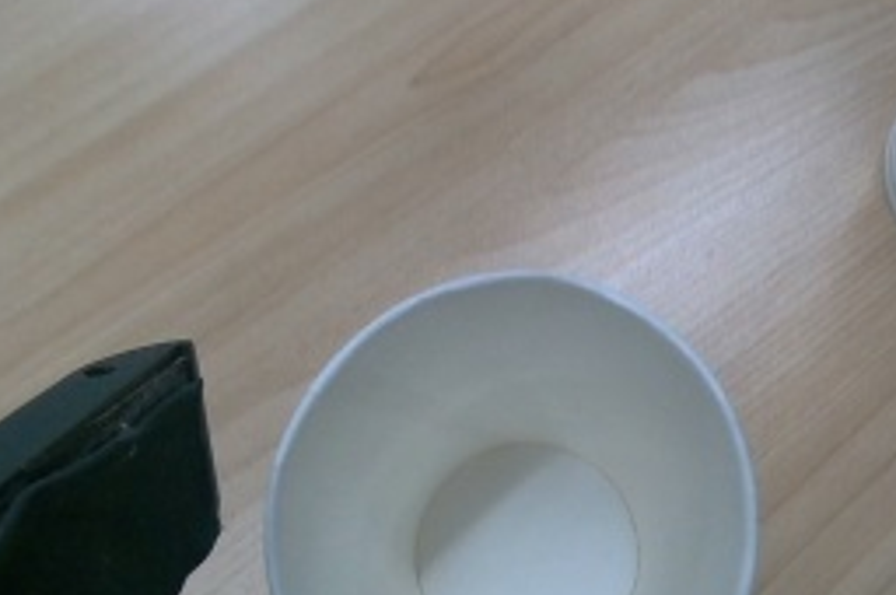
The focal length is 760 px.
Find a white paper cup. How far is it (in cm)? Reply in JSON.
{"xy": [509, 505], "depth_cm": 19.0}
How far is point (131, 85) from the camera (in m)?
0.232
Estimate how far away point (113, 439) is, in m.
0.074
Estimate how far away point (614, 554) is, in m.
0.185
